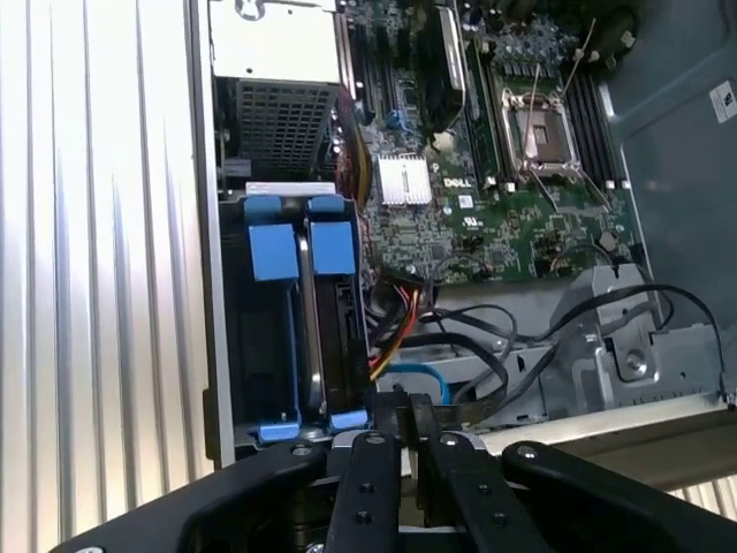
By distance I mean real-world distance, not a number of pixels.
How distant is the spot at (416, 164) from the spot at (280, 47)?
7.5 inches
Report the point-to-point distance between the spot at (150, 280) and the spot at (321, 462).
11.7 inches
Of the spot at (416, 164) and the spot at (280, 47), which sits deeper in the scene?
The spot at (416, 164)
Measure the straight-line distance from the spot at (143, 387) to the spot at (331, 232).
8.4 inches
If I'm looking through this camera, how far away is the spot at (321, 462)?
4.2 inches
